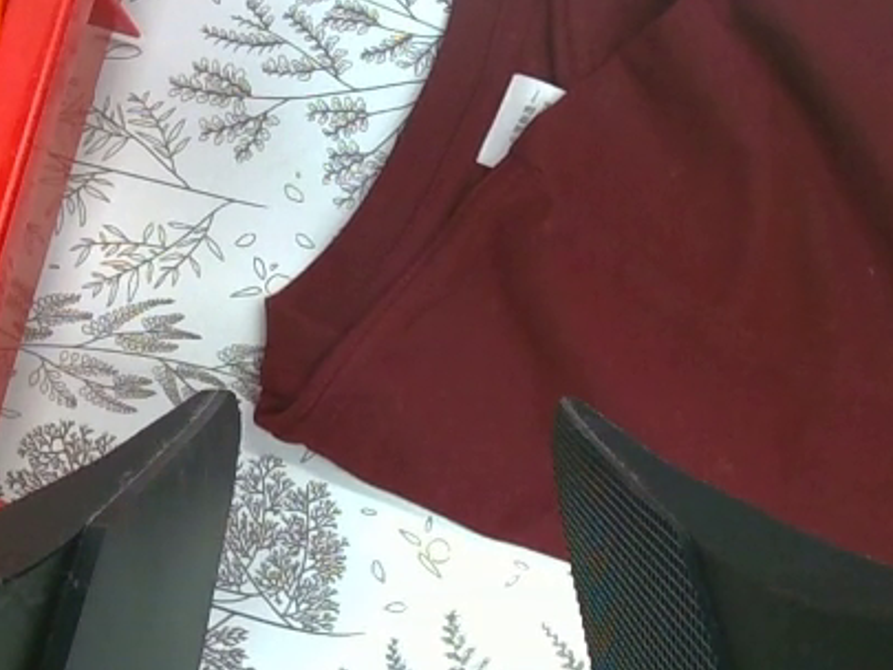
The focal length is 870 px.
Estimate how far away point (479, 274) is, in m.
0.262
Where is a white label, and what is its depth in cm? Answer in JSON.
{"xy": [532, 95], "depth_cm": 26.9}
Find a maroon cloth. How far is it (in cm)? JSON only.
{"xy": [801, 232], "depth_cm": 26.4}
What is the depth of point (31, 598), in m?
0.070
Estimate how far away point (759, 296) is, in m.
0.262
